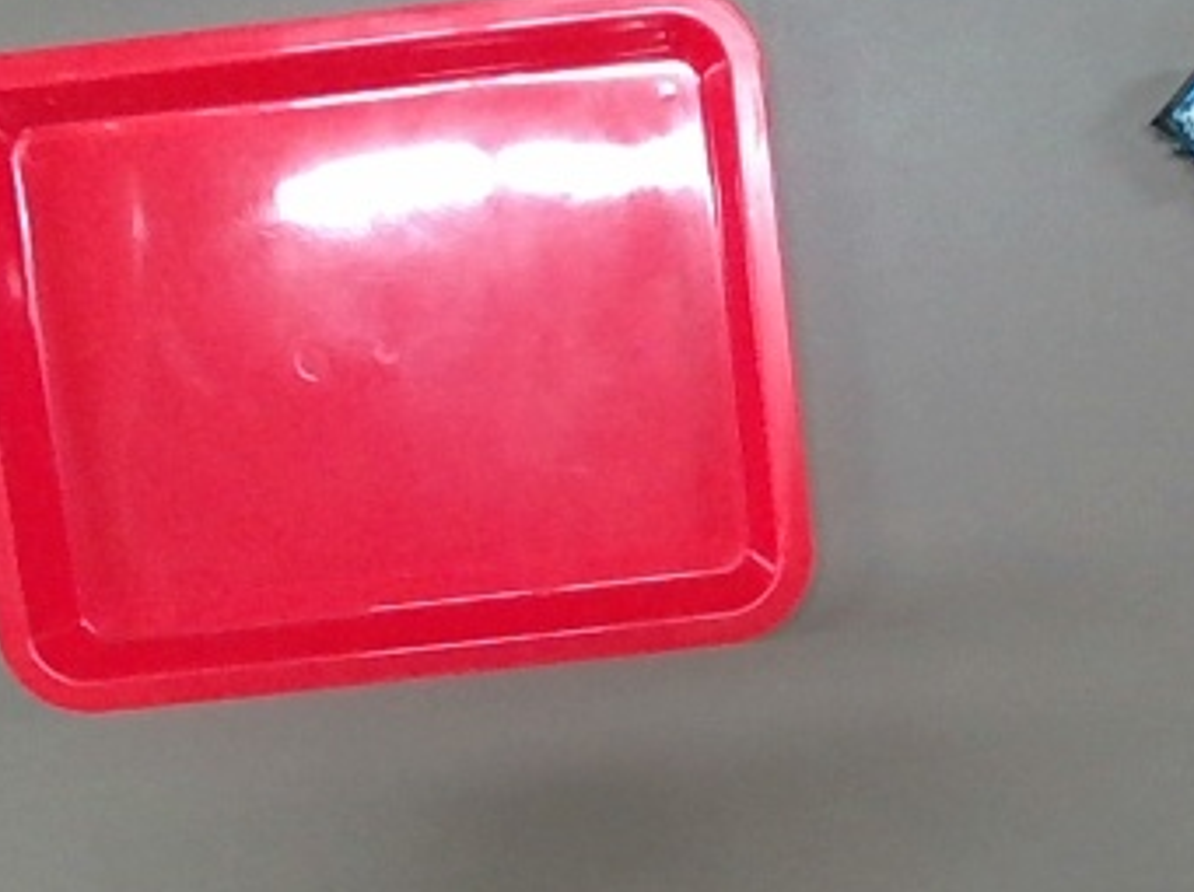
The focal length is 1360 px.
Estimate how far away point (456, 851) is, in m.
0.59
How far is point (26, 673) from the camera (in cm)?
54.5
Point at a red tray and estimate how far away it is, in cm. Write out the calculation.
Position in the image: (372, 36)
Edge pixels: (331, 19), (404, 680)
Size in the image = sqrt((404 - 331)^2 + (680 - 19)^2) = 665 px
Real size: about 26.2 cm
Distance = focal length * real size / size in the image = 1360 * 26.2 / 665 = 53.6 cm
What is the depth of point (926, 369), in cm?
57.0
